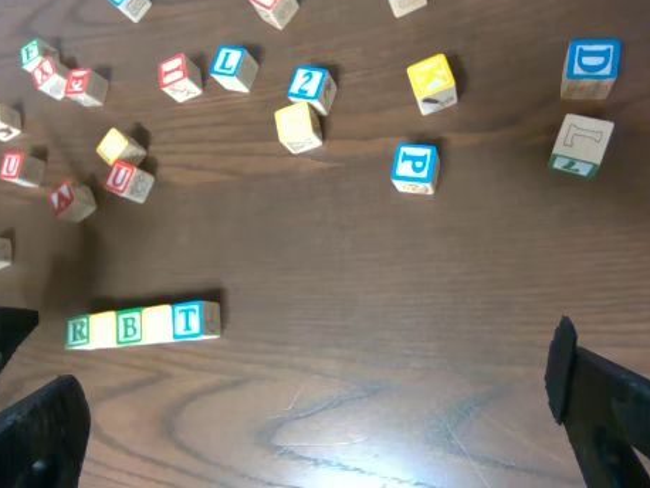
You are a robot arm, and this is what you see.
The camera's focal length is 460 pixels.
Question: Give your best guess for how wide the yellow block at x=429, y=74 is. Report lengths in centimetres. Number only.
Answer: 2.9

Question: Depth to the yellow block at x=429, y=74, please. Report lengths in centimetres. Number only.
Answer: 35.3

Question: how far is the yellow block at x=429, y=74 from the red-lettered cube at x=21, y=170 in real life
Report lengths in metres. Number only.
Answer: 0.437

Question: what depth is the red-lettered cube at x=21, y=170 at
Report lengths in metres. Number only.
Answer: 0.502

